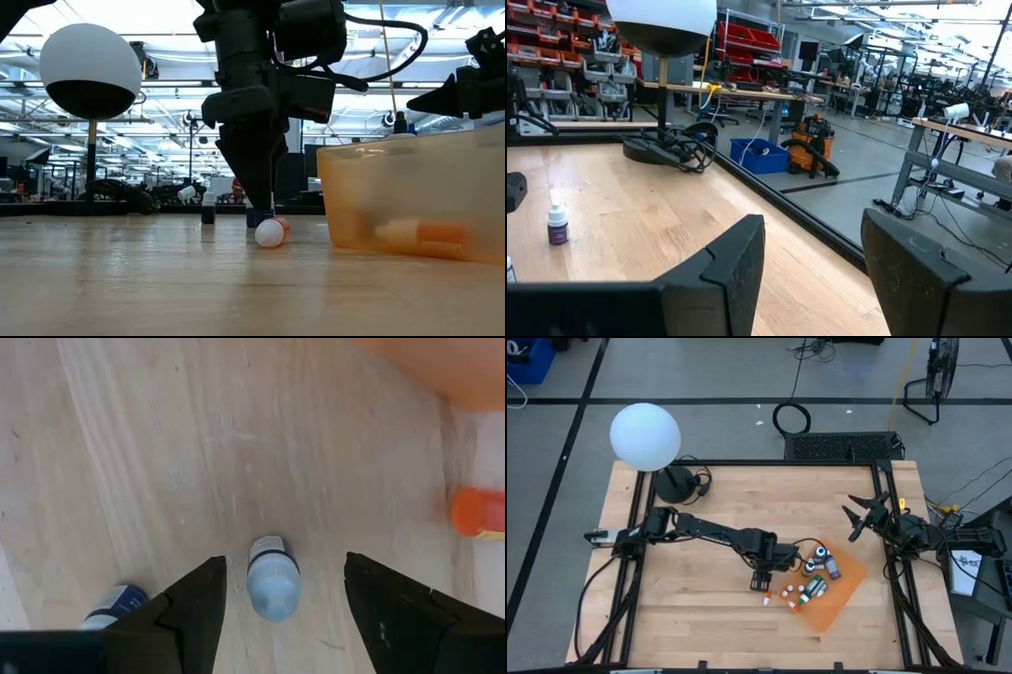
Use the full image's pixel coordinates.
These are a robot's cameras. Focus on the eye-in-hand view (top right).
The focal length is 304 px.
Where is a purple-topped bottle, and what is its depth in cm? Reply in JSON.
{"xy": [557, 225], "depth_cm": 32.9}
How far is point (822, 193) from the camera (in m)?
2.637
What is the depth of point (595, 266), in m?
0.317
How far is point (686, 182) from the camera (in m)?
0.547
